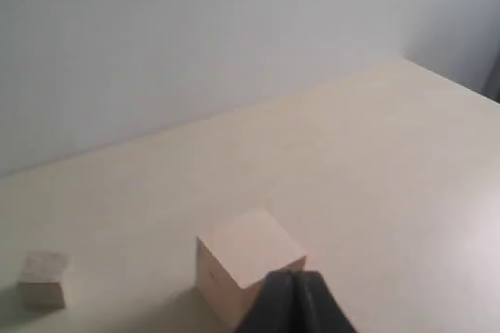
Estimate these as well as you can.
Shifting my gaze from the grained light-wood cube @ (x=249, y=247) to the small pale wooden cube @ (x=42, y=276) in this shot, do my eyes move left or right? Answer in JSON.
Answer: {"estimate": "left"}
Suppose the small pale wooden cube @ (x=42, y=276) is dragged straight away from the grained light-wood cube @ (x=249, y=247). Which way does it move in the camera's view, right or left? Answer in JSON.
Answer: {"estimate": "left"}
